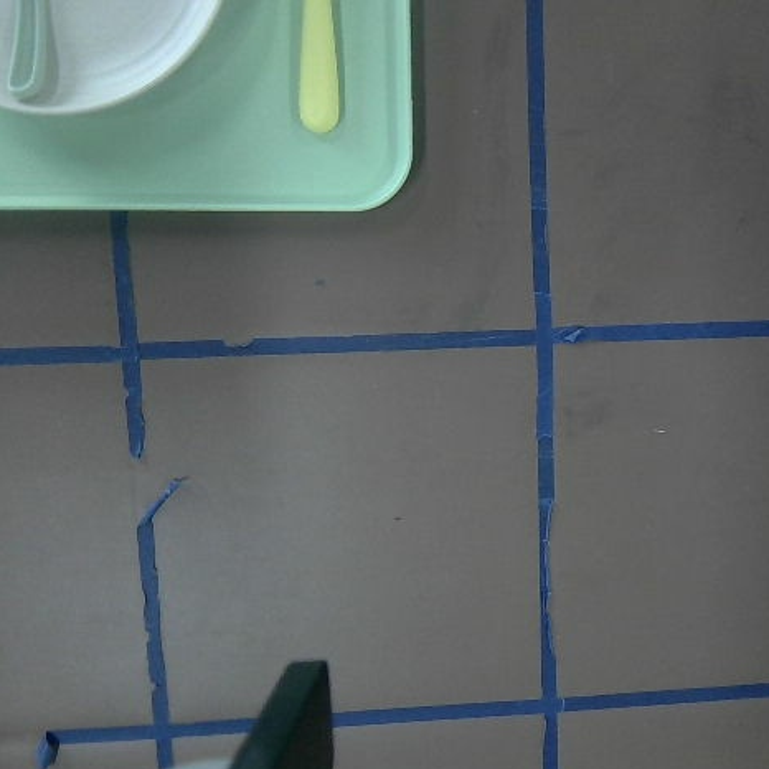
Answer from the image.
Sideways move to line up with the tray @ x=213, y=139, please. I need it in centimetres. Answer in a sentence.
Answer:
Relative to the jaws, the side-to-side position of the tray @ x=213, y=139 is 17.9 centimetres to the left.
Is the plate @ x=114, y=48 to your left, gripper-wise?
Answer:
Yes
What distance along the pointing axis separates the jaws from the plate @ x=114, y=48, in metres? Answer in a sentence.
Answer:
Along the tool axis, the plate @ x=114, y=48 sits beyond the tool tip by 0.289 metres.
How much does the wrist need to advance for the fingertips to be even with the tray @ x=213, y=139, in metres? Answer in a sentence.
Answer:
In the gripper's forward direction, the gap from the tips to the tray @ x=213, y=139 measures 0.296 metres.
